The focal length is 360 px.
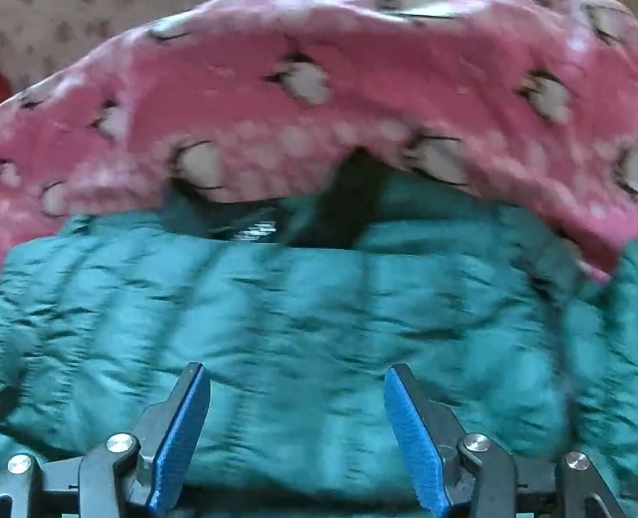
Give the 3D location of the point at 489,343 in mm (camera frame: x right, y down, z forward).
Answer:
(82, 39, 156)

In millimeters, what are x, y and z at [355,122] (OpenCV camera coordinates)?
(28, -99, 251)

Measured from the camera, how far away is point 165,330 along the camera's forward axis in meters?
0.17

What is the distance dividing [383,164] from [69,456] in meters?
0.27

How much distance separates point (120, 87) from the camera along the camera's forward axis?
0.27m

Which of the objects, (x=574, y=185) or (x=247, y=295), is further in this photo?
(x=574, y=185)

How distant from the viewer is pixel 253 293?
0.19 metres

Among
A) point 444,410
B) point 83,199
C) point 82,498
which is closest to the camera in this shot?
point 82,498

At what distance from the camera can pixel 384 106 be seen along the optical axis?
0.24 metres

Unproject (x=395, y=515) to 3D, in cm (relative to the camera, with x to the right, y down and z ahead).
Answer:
(3.3, 10.3, 11.9)

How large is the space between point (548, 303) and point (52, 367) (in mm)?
291

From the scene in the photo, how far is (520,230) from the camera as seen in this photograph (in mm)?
219

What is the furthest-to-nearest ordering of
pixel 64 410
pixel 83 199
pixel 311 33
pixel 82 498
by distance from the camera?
pixel 83 199, pixel 311 33, pixel 64 410, pixel 82 498

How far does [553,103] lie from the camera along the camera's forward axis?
8.36 inches

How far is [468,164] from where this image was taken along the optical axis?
0.24m

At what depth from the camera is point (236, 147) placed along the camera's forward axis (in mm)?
271

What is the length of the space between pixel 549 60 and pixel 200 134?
0.28 m

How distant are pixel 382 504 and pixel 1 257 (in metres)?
0.49

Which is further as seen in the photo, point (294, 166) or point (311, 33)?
point (294, 166)

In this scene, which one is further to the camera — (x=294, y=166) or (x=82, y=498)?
(x=294, y=166)

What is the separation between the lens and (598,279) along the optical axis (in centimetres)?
22.4

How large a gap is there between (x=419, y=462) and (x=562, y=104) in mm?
267

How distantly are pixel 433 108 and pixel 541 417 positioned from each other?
0.21 metres
